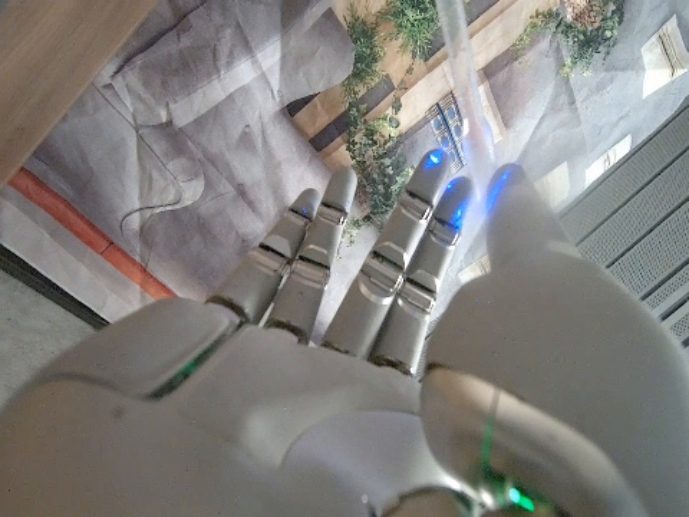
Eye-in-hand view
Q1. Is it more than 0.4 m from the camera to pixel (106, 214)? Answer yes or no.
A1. yes

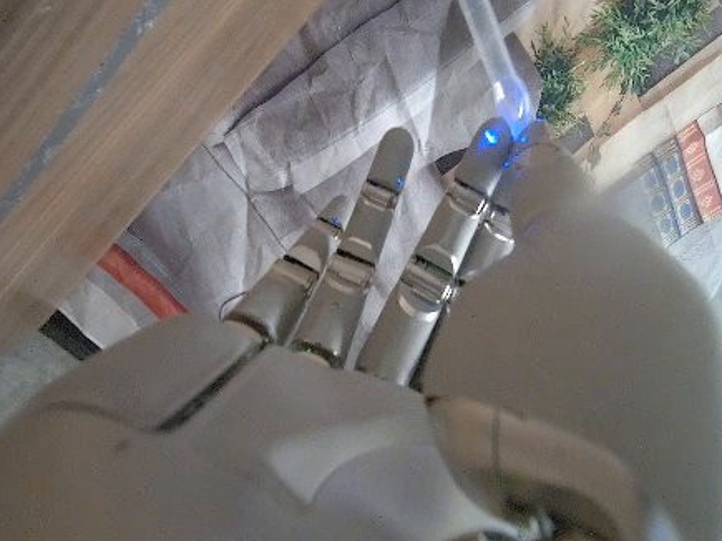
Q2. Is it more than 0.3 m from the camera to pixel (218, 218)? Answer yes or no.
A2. yes

